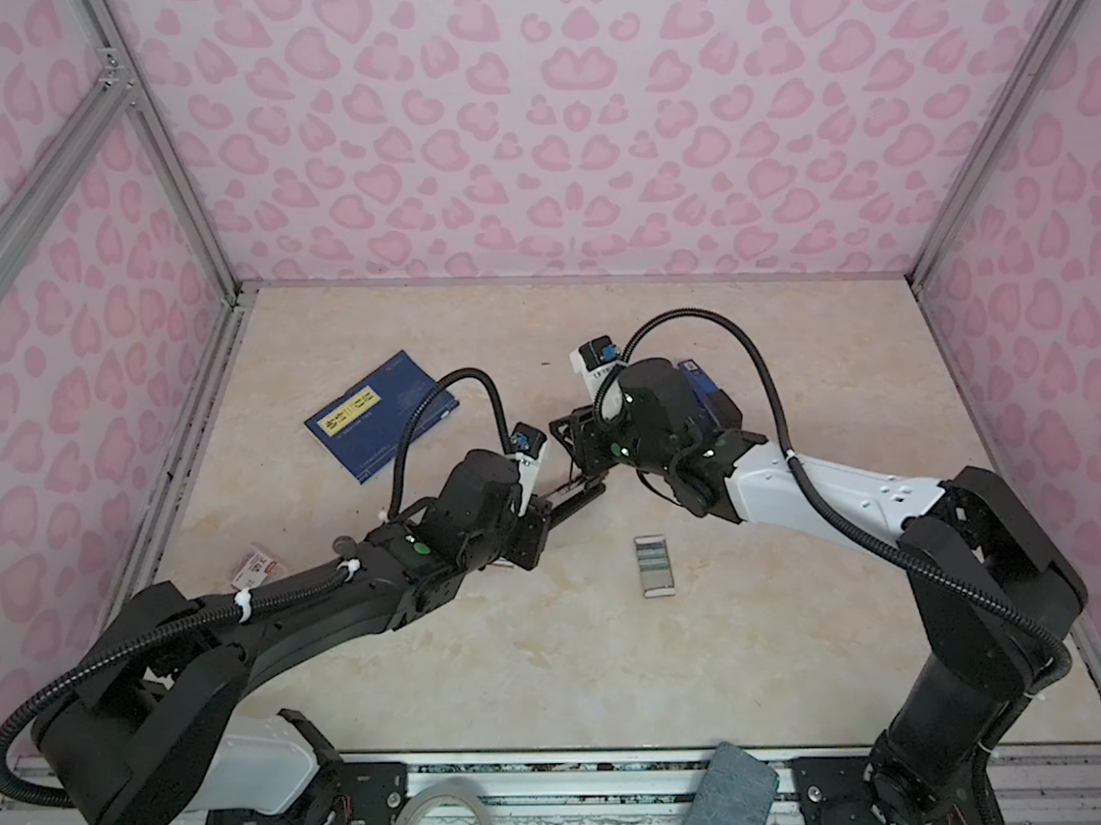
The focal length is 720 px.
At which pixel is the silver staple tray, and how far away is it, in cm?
(653, 559), 91.5 cm
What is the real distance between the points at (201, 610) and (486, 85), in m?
0.762
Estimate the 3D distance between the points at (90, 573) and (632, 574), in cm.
68.1
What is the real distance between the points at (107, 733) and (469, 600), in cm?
49.4
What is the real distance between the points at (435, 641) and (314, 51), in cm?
76.1
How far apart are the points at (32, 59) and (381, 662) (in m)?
0.784
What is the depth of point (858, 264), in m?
1.251
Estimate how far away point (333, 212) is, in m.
1.152
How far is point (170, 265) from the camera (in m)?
1.102
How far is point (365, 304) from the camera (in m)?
1.211
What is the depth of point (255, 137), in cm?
104.6
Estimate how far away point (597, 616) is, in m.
0.875
